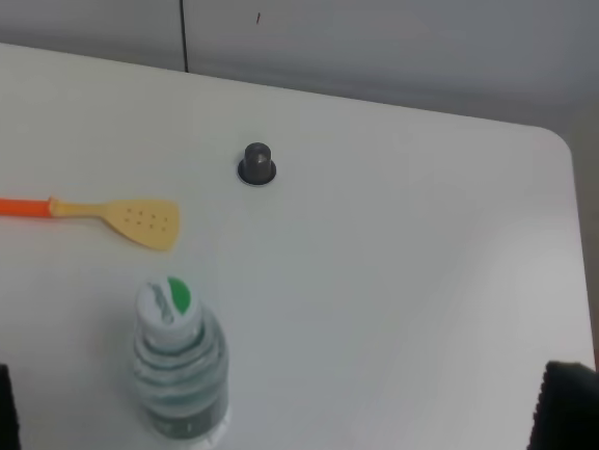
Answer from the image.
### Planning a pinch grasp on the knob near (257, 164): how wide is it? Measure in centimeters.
I'd estimate 3.4 cm.

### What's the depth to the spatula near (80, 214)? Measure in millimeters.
It's 527 mm away.

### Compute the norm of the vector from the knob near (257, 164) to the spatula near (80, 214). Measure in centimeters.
I get 15.5 cm.

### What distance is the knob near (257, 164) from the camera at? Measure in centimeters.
I'd say 55.1 cm.

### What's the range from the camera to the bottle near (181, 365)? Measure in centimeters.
Its depth is about 33.5 cm.

